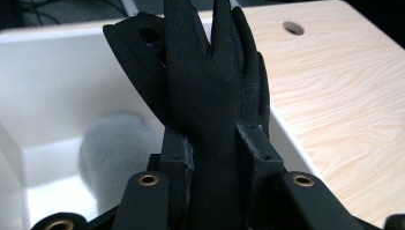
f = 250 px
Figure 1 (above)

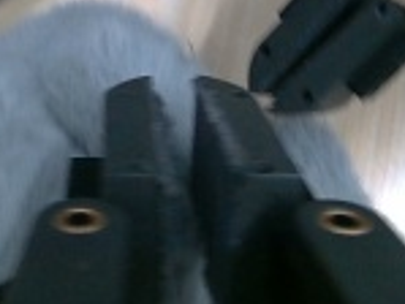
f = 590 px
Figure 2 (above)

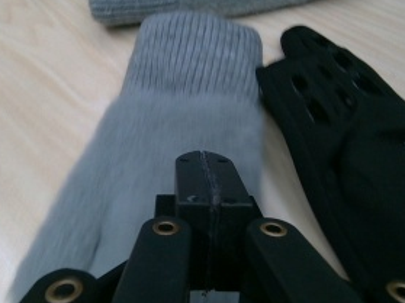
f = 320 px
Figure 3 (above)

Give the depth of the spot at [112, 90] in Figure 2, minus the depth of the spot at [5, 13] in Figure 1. -0.864 m
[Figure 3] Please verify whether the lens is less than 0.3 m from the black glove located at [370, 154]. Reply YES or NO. YES
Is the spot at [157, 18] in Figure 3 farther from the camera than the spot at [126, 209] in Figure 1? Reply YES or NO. YES
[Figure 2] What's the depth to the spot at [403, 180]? 0.193 m
